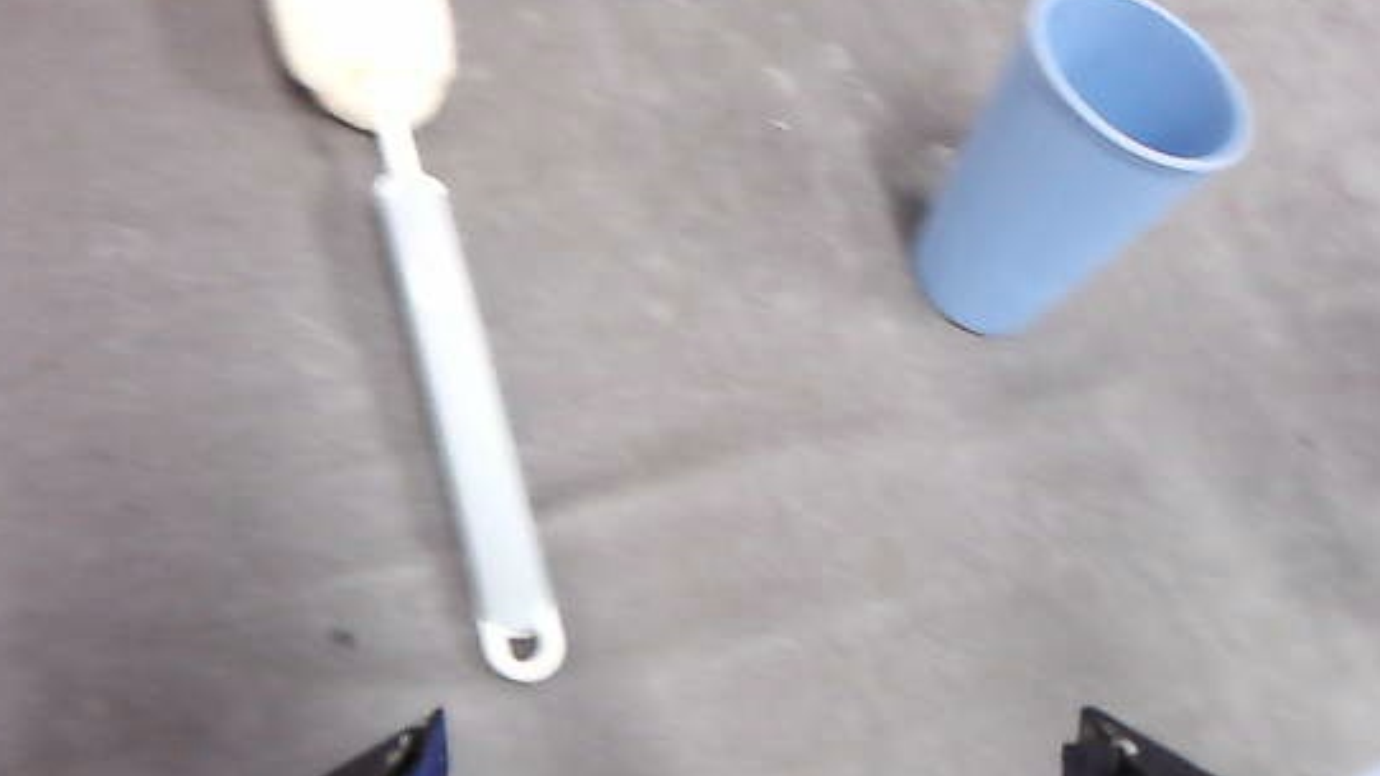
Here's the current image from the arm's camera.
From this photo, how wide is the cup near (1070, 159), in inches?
about 2.8in
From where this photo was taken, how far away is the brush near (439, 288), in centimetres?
about 34.5cm
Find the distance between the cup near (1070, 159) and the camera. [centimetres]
about 35.3cm
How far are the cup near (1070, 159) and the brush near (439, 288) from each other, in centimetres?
about 19.5cm
